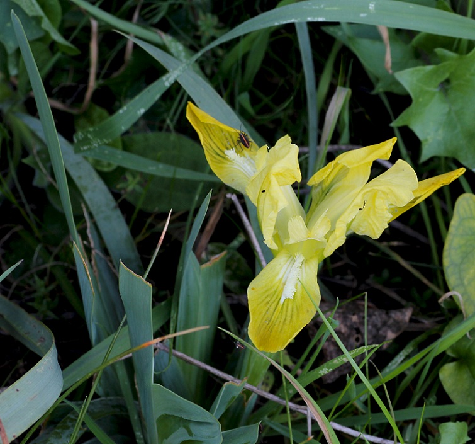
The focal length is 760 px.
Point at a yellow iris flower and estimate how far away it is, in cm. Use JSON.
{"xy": [301, 228], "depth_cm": 20.0}
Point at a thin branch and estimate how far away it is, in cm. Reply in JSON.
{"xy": [267, 393], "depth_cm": 22.0}
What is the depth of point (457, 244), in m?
0.250
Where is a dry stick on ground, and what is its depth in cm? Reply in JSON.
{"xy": [248, 228], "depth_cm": 24.6}
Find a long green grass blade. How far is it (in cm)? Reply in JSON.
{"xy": [47, 125], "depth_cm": 21.2}
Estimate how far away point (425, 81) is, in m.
0.259
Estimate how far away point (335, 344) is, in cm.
27.2
